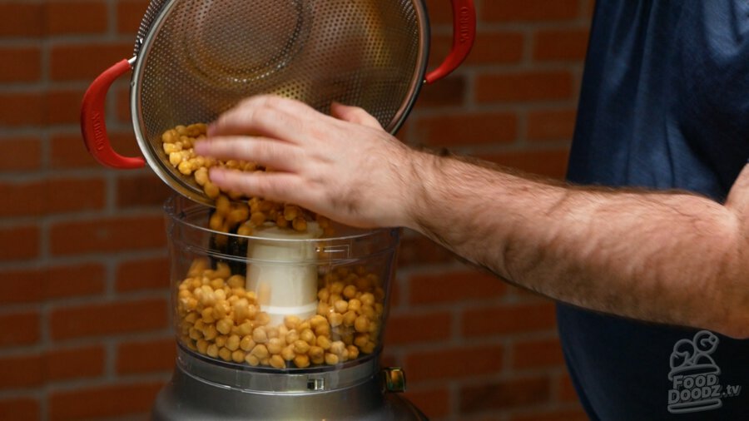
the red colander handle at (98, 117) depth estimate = 1.45m.
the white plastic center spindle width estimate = 0.06m.
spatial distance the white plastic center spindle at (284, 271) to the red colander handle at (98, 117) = 0.21m.
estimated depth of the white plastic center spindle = 1.47m.
